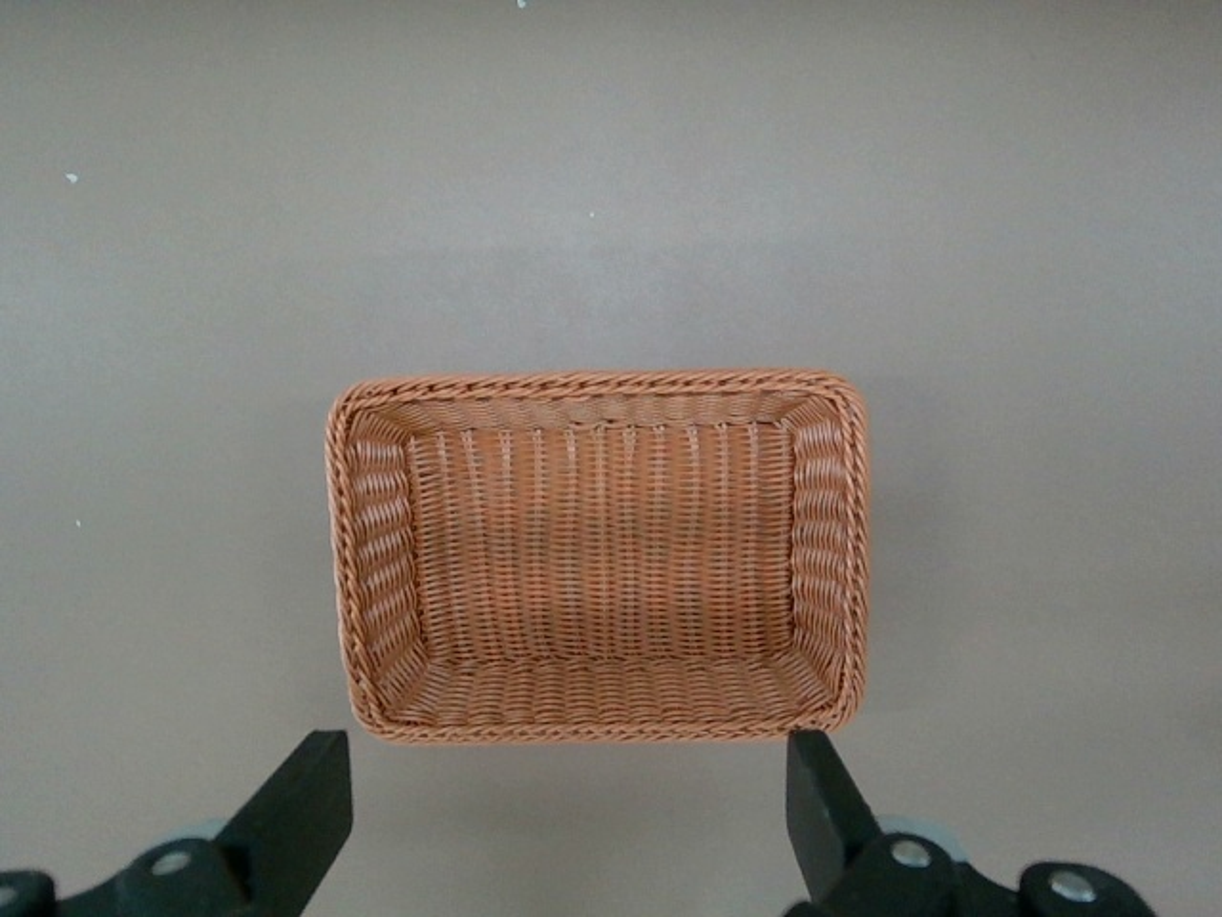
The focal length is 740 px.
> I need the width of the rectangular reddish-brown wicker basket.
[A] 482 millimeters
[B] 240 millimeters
B
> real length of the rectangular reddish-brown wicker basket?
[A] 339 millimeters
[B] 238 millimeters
A
